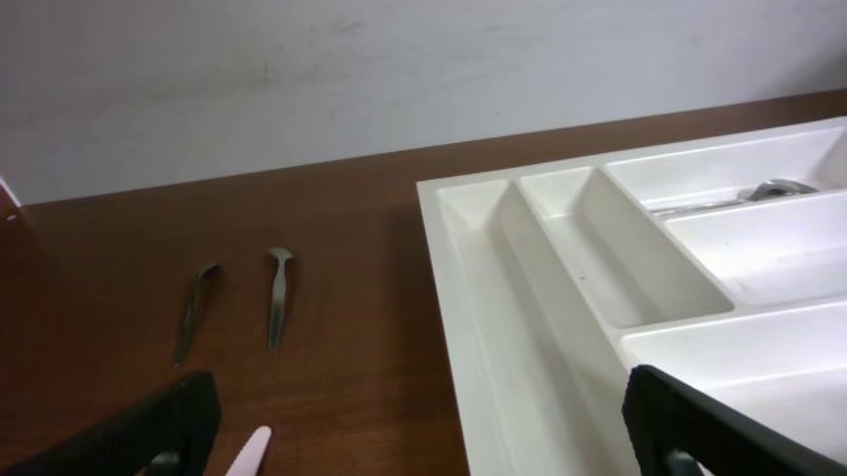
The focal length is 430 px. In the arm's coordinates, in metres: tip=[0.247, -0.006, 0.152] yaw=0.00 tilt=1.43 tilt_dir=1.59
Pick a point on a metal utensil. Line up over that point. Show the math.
Metal utensil: at (281, 253)
Spot straight below the gripper: below the image
Gap right in the image ≈ -0.163 m
Gap up in the image ≈ 0.285 m
Image right, in the arm's axes = (cos(yaw), sin(yaw)) = (cos(0.00), sin(0.00)) = (1.000, 0.000)
Image up, in the arm's axes = (-sin(yaw), cos(yaw)) = (0.000, 1.000)
Move = gap right × image right + gap up × image up = -0.163 × (1.000, 0.000) + 0.285 × (0.000, 1.000) = (-0.163, 0.285) m
Target = tip + move = (0.247, -0.006) + (-0.163, 0.285) = (0.084, 0.279) m
Length of the move = √((-0.163)² + 0.285²) = 0.328 m
Lined up already (within 0.02 m)? 0.328 ≥ 0.02, so no
